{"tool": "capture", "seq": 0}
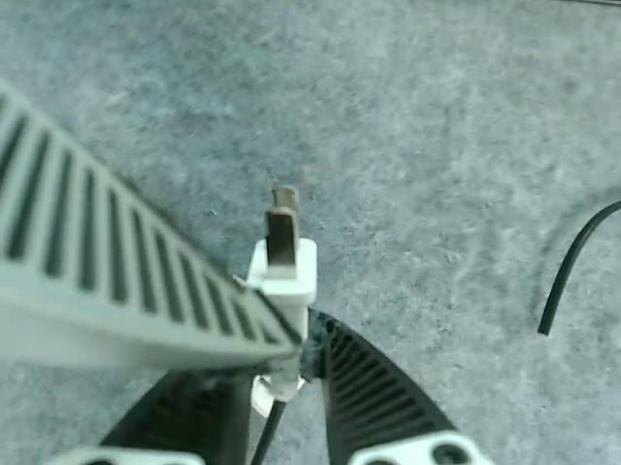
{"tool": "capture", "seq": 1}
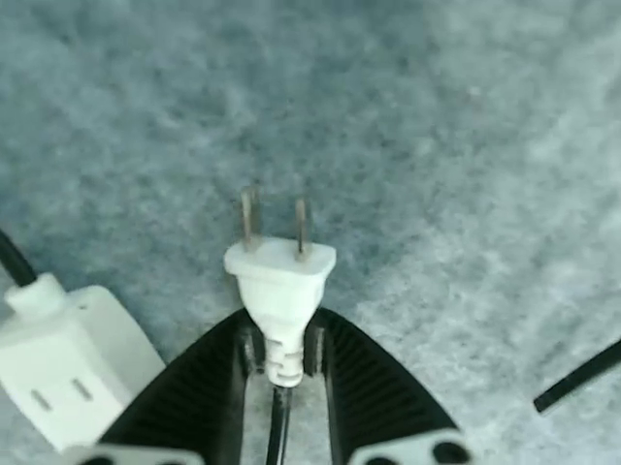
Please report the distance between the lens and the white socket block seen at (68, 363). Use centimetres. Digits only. 10.2
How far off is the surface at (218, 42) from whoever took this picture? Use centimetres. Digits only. 8.4
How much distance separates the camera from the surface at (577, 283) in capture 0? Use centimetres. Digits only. 17.6
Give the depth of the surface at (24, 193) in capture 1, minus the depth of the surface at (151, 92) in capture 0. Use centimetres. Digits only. -8.8
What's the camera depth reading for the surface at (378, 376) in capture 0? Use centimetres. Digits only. 9.7
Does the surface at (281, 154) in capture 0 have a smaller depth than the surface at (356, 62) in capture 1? No.
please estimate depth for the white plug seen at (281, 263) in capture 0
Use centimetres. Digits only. 8.3
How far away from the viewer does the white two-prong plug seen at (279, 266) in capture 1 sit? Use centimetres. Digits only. 9.4
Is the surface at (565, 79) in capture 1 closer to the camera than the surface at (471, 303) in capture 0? Yes.
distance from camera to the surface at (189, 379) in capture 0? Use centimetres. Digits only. 9.3
